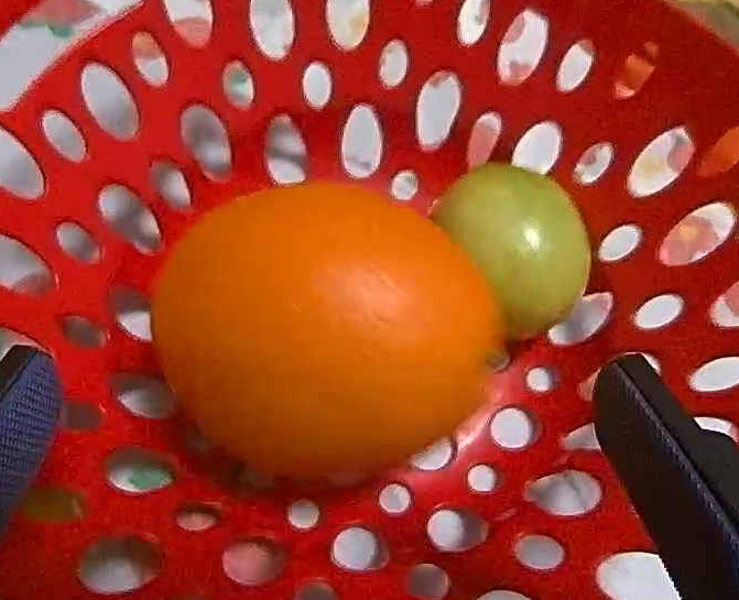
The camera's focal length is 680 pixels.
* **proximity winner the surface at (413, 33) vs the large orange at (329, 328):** The large orange at (329, 328)
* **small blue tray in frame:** False
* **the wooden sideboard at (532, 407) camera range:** Can't see any wooden sideboard
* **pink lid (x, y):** No pink lid in this image
